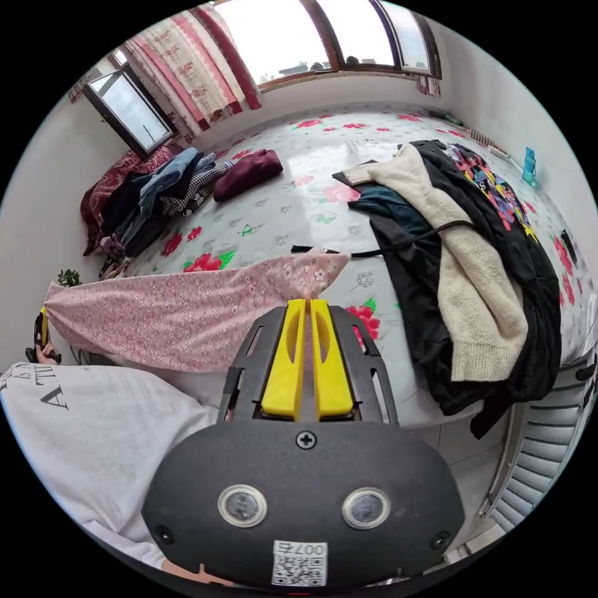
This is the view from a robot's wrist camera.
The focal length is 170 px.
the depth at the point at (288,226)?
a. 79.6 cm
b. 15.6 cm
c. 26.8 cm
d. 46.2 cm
d.
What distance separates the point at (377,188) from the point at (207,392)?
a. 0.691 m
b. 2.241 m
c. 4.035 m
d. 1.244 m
a.
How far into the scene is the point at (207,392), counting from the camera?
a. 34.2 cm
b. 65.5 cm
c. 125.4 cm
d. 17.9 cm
a.
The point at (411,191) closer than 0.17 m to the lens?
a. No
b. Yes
a.
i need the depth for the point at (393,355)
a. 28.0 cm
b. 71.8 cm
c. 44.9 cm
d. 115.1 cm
a.
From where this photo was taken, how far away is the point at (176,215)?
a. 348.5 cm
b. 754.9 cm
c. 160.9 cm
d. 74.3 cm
d.
